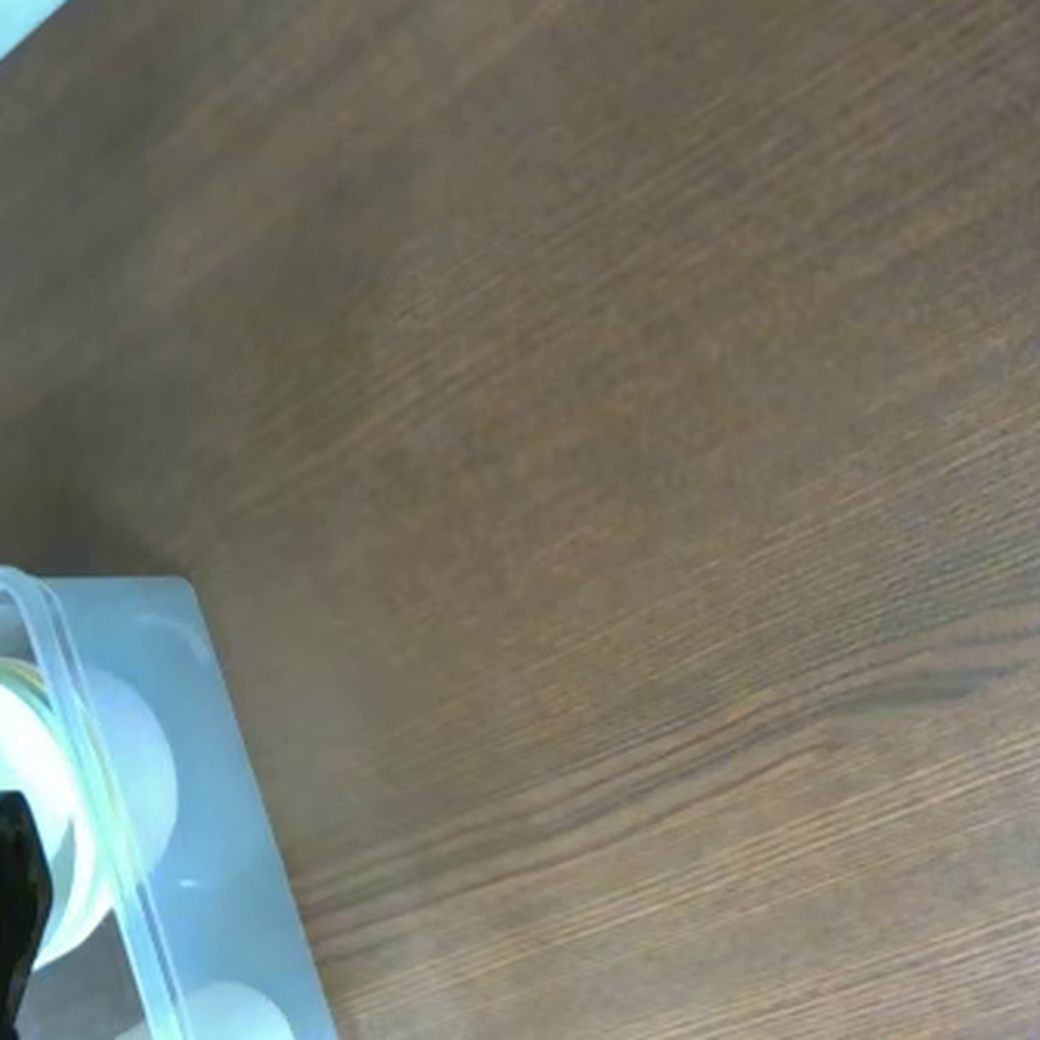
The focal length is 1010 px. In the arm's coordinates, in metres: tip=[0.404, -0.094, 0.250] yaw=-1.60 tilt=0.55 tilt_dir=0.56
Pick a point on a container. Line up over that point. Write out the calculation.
Container: pixel (195, 964)
Spot straight below the gripper: (777, 601)
Error right in the picture: about -0.183 m
Error up in the picture: about -0.122 m
Picture right, in the arm's axes = (cos(yaw), sin(yaw)) = (cos(-1.60), sin(-1.60)) = (-0.029, -1.000)
Picture up, in the arm's axes = (-sin(yaw), cos(yaw)) = (1.000, -0.029)
Move = error right * picture right + error up * picture up = -0.183 * (-0.029, -1.000) + (-0.122) * (1.000, -0.029) = (-0.117, 0.187) m
Goal = tip + move = (0.404, -0.094) + (-0.117, 0.187) = (0.287, 0.093) m
Length of the move = sqrt((-0.117)^2 + 0.187^2) = 0.221 m
Lined up before moving (within 0.02 m)? 0.221 >= 0.02, so no
